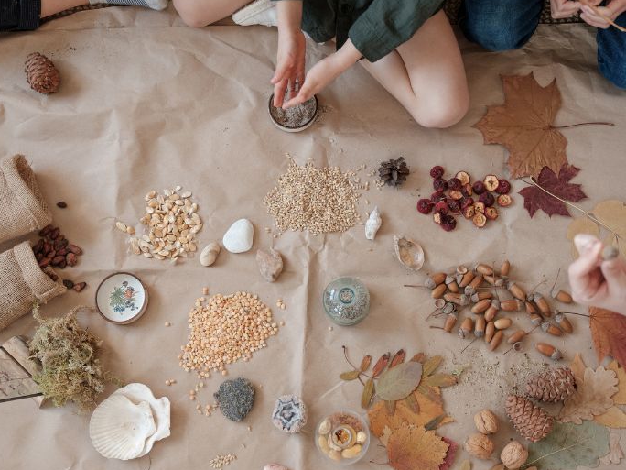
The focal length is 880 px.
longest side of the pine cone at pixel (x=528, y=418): 7 cm
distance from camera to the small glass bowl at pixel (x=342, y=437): 118 cm
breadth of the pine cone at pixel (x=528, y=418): 4 cm
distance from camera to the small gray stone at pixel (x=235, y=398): 121 cm
